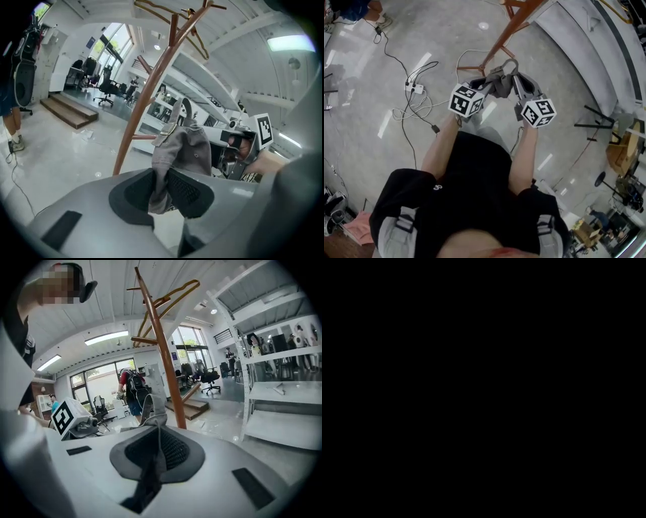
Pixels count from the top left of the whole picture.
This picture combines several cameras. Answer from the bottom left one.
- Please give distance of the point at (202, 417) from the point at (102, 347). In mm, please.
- about 3994mm
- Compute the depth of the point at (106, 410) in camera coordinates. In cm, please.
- about 259.3cm
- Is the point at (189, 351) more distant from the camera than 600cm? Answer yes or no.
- no
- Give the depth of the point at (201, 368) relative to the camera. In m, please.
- about 2.361m
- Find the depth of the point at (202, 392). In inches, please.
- about 94.2in
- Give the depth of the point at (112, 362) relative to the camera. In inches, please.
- about 122.8in
